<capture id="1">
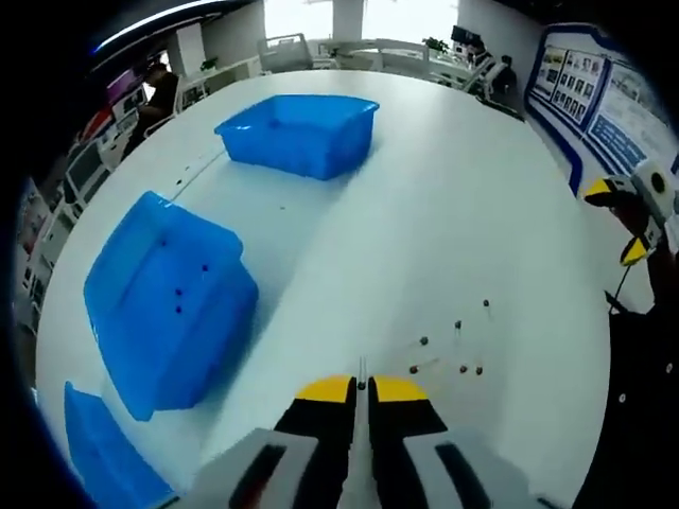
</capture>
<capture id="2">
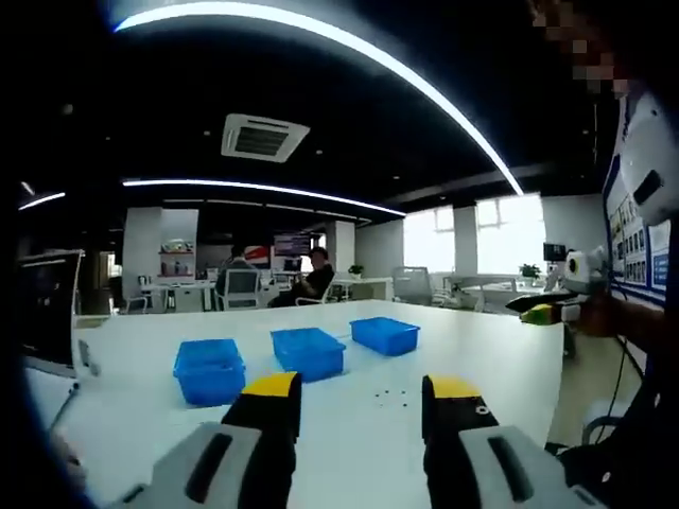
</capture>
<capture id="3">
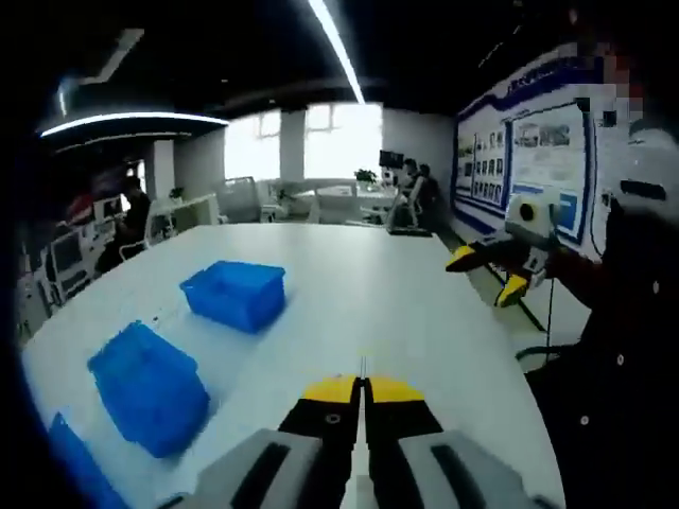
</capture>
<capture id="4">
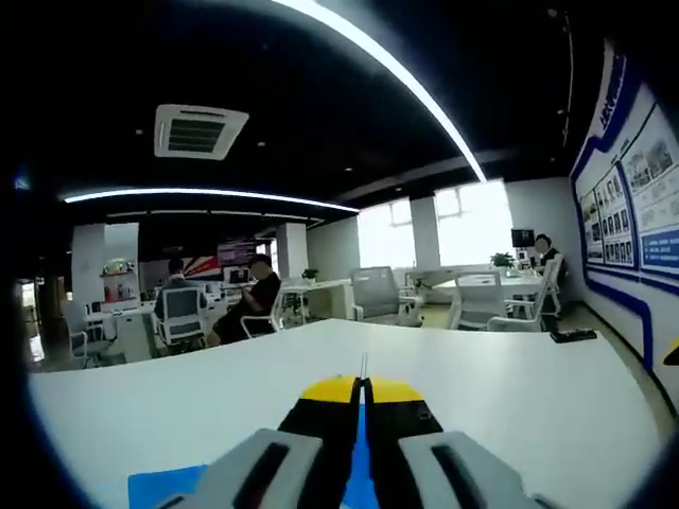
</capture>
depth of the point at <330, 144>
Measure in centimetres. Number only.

257.8

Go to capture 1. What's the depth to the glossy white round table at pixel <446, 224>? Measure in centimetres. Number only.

18.3

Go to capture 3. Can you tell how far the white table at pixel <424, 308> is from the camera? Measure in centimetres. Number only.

36.7

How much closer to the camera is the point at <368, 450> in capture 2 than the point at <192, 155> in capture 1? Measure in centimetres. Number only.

6.2

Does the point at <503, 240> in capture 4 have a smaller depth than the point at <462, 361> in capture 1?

No

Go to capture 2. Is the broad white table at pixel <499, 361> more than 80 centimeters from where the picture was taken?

No

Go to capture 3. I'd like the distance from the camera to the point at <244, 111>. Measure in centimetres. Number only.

353.6

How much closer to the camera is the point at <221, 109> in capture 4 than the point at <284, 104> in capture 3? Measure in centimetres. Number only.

234.7

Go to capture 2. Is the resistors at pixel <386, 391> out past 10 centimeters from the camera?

Yes

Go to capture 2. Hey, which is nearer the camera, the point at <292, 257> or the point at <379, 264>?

point at <292, 257>

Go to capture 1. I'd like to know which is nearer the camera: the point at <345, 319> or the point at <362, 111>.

point at <345, 319>

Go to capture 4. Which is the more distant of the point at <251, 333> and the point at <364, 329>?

point at <251, 333>

